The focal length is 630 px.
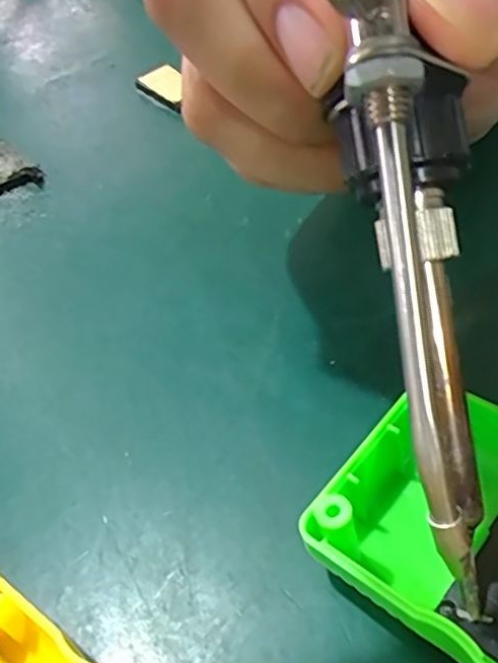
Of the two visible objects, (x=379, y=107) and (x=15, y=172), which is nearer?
(x=379, y=107)

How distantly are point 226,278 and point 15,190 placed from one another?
0.09 metres

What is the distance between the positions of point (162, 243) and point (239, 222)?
0.02 m

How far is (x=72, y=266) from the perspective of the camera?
0.19m

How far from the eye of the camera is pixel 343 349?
0.15m

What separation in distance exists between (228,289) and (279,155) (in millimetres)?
63

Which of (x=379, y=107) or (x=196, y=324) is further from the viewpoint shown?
(x=196, y=324)

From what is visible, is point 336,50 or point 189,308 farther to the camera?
point 189,308

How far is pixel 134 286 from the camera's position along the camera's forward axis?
18.3 centimetres

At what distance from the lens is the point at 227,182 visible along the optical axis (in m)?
0.21

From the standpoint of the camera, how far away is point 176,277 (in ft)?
0.60

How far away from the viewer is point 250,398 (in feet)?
0.49

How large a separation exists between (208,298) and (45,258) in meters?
0.06

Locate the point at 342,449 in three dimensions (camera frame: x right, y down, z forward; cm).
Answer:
(2.1, 2.6, 13.6)

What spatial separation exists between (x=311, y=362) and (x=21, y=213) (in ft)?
0.39

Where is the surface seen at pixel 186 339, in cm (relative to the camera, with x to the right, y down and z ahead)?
(-1.6, 0.2, 16.5)

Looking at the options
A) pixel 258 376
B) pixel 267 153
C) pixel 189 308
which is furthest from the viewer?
pixel 189 308

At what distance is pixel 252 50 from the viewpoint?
0.10 meters

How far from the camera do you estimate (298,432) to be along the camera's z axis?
14.1 cm

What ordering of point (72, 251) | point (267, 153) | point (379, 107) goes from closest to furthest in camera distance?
point (379, 107) → point (267, 153) → point (72, 251)

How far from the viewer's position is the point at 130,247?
193 millimetres

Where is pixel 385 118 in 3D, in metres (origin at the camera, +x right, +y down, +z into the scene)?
(0.018, -0.028, 0.083)

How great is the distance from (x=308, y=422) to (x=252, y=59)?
0.08 meters
